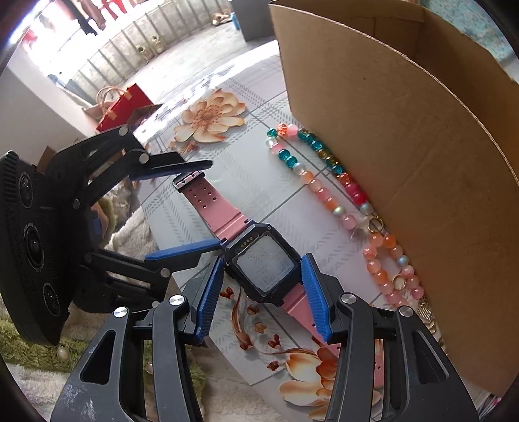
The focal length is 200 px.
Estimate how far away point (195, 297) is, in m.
0.08
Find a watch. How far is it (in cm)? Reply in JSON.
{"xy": [271, 264], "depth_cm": 13.2}
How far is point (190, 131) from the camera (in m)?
0.26
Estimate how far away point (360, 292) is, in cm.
15.8
